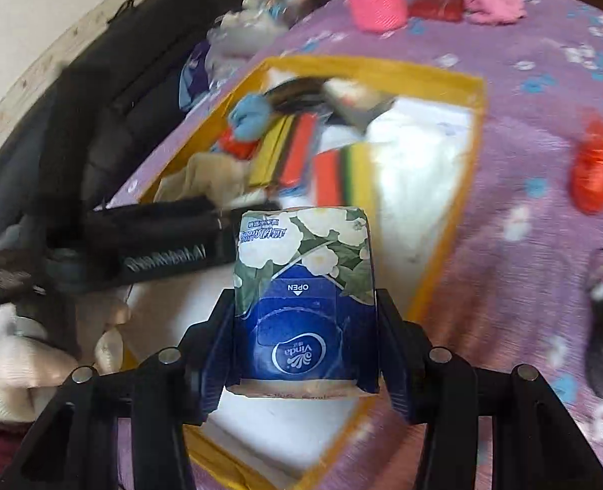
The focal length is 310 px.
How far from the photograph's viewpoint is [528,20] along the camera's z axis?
257 mm

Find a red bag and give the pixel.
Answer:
(592,173)

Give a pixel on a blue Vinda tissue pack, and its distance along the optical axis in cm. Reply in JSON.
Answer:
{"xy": [304, 289], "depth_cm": 10.9}

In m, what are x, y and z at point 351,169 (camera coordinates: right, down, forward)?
(0.033, -0.050, 0.202)

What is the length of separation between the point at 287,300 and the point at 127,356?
0.612ft

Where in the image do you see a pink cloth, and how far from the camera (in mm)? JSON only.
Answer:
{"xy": [494, 0], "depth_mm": 259}

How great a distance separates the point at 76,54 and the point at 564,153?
147.9cm

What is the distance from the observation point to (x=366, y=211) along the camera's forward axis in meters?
0.187

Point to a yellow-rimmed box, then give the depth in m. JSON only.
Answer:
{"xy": [469, 88], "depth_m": 0.200}

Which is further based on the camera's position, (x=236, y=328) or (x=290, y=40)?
(x=290, y=40)

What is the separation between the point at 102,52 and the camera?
797mm

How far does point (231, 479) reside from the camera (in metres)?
0.128

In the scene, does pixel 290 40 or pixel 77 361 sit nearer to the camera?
pixel 77 361

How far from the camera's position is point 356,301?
108 millimetres

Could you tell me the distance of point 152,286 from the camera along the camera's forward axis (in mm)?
244

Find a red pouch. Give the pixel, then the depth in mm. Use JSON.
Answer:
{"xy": [439, 0], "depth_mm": 307}

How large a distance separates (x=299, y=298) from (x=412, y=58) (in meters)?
0.308

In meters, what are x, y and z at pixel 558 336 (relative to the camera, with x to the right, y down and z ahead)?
(0.151, 0.059, 0.131)

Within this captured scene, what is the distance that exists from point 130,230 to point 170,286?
0.132 metres

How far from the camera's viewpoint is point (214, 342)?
87 millimetres

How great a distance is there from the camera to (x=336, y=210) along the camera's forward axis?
4.89 inches

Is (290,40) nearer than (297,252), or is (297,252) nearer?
(297,252)
